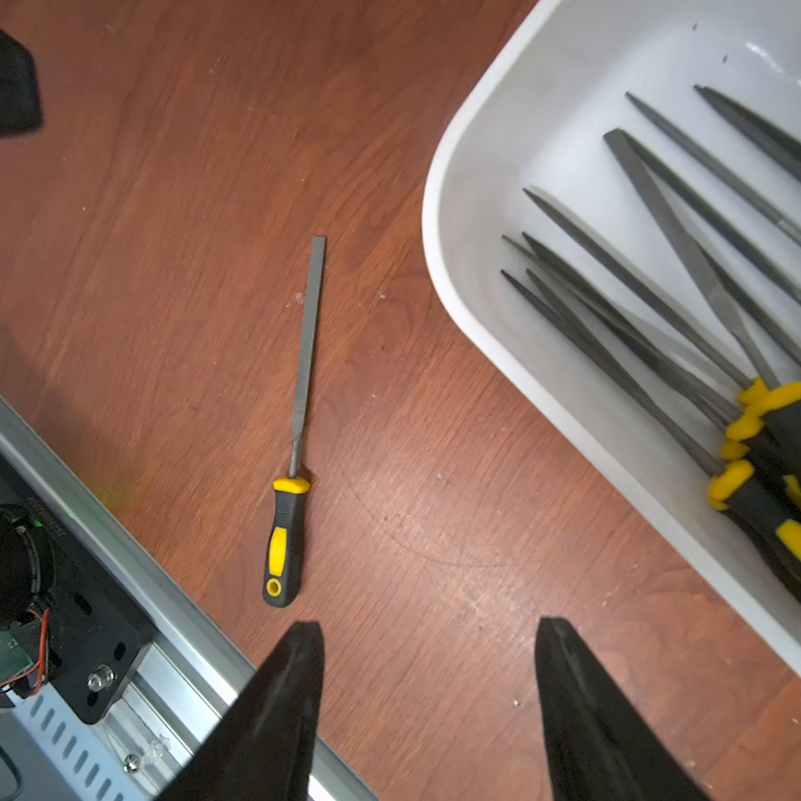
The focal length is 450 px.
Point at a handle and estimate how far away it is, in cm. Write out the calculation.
Position in the image: (287, 543)
Edge pixels: (280, 607), (292, 477)
Span in the image = √((292 − 280)² + (607 − 477)²) = 131 px
Physical span ≈ 6.0 cm
Distance from the camera = focal length × physical span / span in the image = 450 × 6.0 / 131 = 20.6 cm
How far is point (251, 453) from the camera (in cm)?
23.6
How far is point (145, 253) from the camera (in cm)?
24.9
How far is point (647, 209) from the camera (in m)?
0.185
